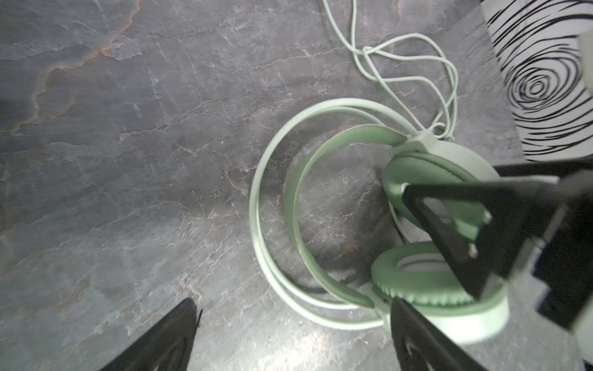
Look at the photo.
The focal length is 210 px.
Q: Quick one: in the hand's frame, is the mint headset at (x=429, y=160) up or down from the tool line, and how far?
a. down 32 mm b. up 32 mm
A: b. up 32 mm
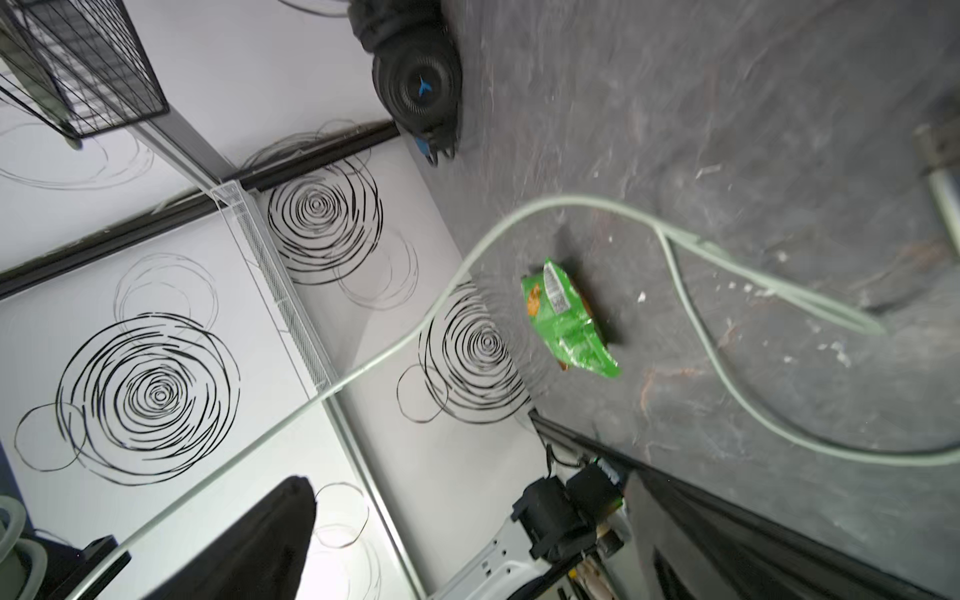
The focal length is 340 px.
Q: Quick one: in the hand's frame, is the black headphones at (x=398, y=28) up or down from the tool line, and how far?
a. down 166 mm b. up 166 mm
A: b. up 166 mm
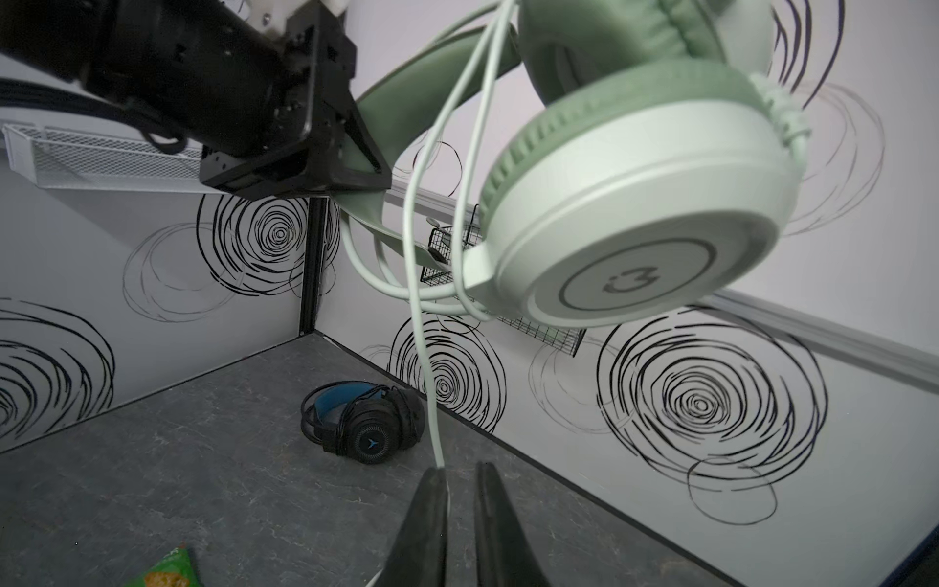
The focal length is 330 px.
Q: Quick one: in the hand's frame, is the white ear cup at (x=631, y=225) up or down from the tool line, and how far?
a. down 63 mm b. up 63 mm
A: b. up 63 mm
